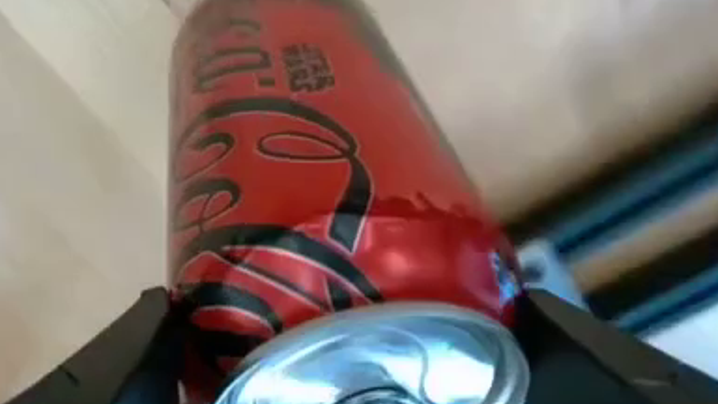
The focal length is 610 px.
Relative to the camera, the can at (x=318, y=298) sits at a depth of 9 cm.
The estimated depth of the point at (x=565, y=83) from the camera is 23 cm.
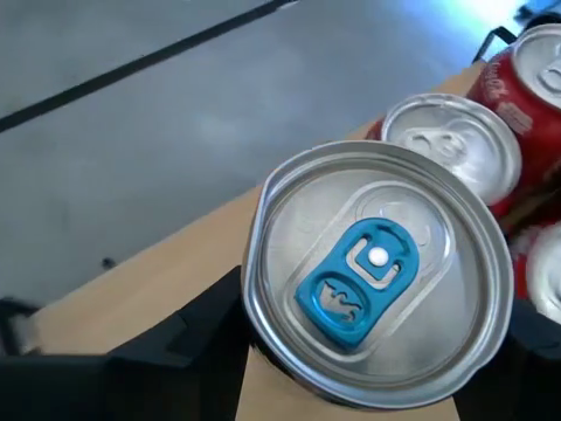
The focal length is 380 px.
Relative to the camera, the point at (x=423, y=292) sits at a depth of 8 cm.
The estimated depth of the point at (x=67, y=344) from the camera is 23 cm.
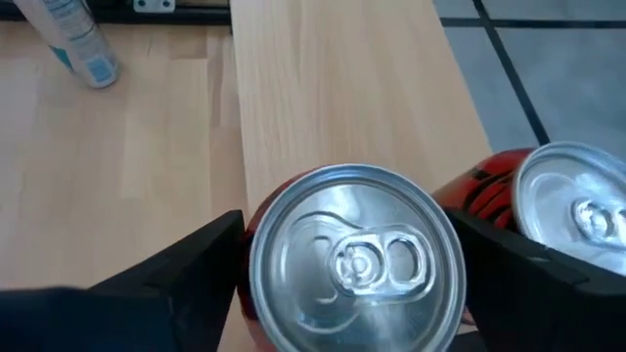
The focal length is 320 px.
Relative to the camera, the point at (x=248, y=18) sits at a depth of 27 cm.
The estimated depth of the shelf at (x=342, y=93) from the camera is 25 cm.
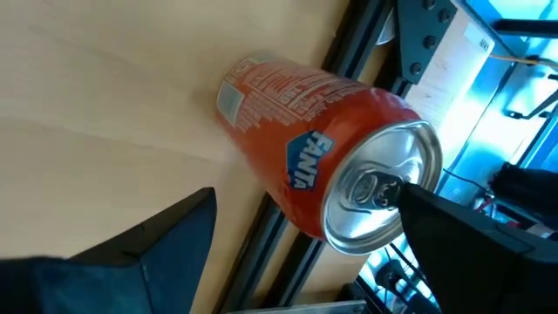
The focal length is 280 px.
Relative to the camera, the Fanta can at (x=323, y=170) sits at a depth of 9 cm.
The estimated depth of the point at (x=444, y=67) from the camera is 22 cm.
